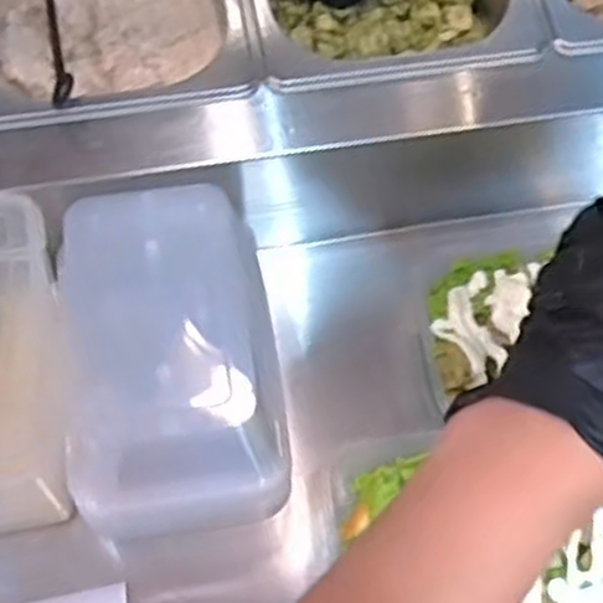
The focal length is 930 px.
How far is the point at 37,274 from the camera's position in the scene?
1.566 feet

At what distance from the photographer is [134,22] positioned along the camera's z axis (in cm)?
59.5

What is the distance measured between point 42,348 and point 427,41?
0.308 meters

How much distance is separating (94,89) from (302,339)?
19.8 cm

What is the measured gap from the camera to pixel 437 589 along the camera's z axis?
24.4 centimetres

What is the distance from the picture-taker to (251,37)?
1.780 feet

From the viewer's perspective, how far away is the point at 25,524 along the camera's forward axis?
1.721 feet

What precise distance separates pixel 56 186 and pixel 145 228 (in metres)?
0.063

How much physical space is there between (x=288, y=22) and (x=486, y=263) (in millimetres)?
191

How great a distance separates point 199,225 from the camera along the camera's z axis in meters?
0.489

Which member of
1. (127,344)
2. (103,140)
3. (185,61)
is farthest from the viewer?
(185,61)

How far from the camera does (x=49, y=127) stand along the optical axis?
1.714 feet

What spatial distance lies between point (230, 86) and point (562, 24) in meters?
0.201

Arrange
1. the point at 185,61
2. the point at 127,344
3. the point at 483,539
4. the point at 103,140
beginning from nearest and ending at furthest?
the point at 483,539, the point at 127,344, the point at 103,140, the point at 185,61

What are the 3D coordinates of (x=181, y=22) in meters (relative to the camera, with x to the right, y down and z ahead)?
(-0.076, -0.177, 0.593)

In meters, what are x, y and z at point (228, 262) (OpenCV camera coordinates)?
(-0.038, -0.020, 0.486)

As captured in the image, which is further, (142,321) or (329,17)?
(329,17)

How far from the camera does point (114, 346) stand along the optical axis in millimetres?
465

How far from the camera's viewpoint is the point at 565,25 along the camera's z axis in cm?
55.3

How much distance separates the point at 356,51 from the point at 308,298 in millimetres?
156

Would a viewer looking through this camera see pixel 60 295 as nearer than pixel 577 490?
No

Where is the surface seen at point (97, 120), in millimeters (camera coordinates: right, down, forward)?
(-115, -102, 526)
